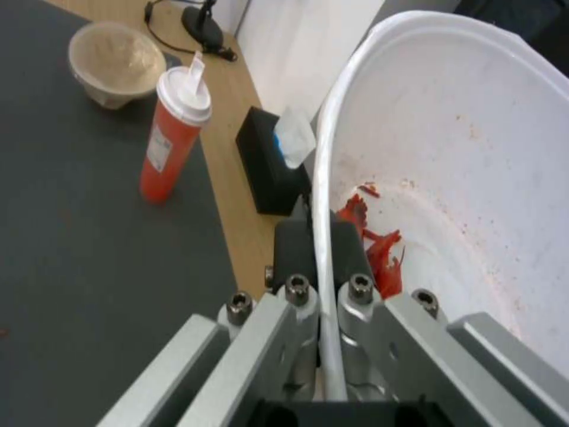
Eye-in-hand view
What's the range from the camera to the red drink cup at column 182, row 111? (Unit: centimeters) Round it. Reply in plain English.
The camera sees the red drink cup at column 182, row 111 at a depth of 44 centimeters.
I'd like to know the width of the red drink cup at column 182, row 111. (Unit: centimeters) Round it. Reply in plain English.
The red drink cup at column 182, row 111 is approximately 8 centimeters in width.
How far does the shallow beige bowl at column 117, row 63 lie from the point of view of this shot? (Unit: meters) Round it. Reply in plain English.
From the viewpoint of this photo, the shallow beige bowl at column 117, row 63 is 0.64 meters away.
